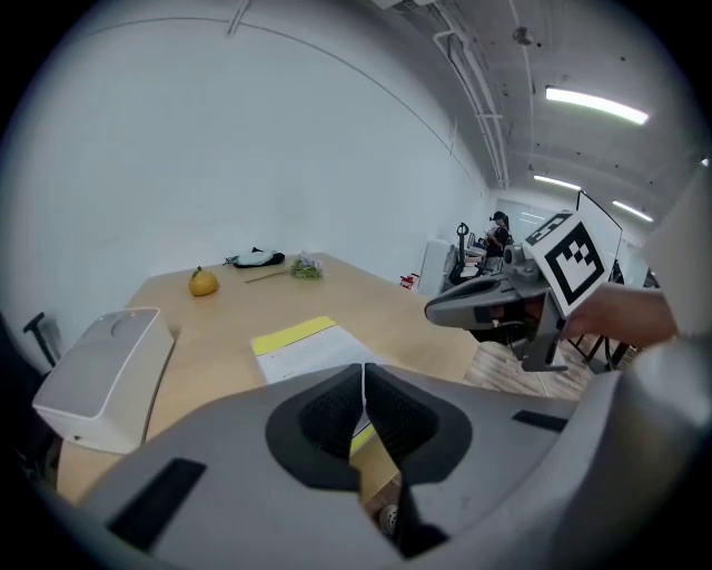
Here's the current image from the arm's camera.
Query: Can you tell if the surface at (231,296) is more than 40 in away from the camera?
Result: No.
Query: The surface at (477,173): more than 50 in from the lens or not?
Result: Yes.
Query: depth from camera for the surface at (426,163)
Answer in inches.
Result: 62.5
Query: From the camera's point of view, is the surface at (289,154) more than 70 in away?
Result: No.
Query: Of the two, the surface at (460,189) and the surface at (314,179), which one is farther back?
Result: surface at (460,189)
